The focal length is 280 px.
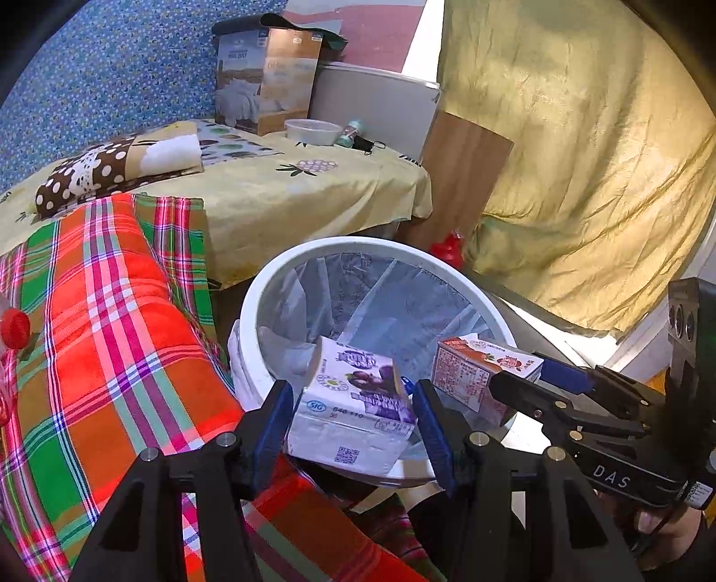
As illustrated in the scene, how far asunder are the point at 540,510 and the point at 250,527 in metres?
0.119

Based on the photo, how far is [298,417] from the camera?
0.096 m

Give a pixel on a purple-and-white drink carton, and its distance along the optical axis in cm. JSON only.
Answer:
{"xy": [354, 403], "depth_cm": 9.7}

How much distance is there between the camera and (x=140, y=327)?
0.146m

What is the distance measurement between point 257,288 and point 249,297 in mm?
11

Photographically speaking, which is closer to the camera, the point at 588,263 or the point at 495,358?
the point at 495,358

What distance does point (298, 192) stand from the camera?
56.5 cm

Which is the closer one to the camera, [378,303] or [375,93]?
[378,303]

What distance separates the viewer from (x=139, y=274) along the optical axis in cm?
17.7

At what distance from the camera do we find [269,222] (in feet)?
1.766

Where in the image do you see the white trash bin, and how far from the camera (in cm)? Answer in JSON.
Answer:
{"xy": [269, 287], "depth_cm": 21.7}

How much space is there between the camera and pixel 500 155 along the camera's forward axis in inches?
27.96

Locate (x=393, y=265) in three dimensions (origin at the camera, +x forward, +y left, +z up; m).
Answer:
(0.309, -0.043, 0.055)

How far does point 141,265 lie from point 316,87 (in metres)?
1.282

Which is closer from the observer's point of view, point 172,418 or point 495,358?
point 172,418

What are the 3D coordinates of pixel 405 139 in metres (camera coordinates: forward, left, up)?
(0.893, -0.189, 0.672)

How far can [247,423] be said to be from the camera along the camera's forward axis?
0.270 feet

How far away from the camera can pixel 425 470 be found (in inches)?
5.40

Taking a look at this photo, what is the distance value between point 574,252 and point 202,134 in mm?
1480
